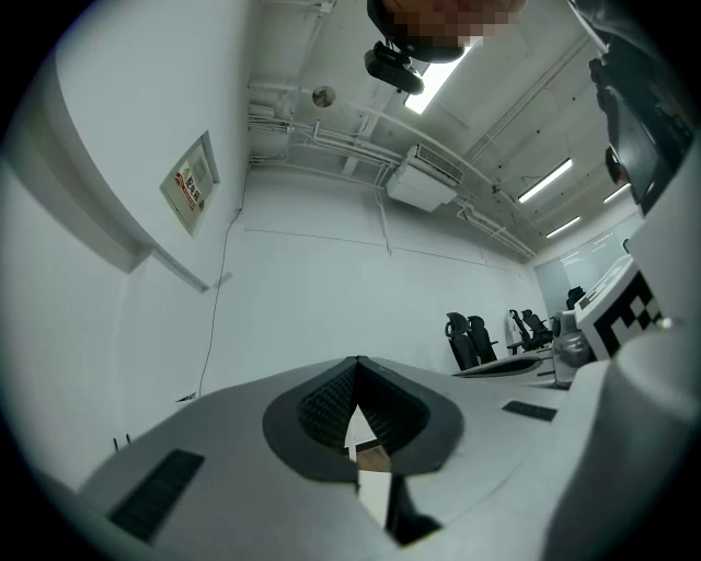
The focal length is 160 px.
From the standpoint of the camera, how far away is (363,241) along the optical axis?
5.900ft

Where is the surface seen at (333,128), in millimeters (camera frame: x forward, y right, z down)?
(1395, -198, -1604)

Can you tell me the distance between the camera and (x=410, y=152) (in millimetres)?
1562

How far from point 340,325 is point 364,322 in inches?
9.11

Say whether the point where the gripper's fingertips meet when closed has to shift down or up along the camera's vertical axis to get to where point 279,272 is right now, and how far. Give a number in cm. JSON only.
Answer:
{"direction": "up", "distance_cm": 11.7}

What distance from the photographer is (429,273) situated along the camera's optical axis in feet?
6.642

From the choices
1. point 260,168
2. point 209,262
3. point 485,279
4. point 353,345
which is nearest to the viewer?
point 209,262

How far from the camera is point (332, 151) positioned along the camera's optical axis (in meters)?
1.562

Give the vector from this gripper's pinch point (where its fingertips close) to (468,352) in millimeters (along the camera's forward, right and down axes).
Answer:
(813, 765, 432)

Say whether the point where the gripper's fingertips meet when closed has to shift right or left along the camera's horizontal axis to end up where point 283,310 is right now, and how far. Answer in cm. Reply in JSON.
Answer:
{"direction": "left", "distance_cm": 56.6}

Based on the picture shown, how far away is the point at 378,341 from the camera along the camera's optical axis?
146.8cm

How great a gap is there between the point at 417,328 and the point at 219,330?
1831mm

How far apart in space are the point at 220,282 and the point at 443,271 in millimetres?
2536

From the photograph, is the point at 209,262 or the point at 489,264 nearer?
the point at 209,262

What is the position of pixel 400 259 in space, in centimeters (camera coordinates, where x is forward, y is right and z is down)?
(191.3, 57.1, -24.3)

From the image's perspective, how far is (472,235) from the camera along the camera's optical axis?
291.8cm

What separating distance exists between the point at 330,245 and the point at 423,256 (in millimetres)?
1243

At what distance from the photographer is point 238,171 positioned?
3.969ft

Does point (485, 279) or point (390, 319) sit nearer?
point (390, 319)

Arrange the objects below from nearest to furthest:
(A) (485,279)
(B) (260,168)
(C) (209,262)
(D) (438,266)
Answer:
1. (C) (209,262)
2. (B) (260,168)
3. (D) (438,266)
4. (A) (485,279)

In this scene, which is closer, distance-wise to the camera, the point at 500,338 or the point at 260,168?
the point at 260,168

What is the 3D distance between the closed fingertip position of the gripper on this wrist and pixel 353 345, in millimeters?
1366

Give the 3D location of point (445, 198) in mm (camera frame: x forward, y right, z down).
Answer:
(2003, 1296, -1128)

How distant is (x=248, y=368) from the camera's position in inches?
40.33

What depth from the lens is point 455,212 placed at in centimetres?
289.9

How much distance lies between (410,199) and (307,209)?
4.471 ft

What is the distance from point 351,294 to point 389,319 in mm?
459
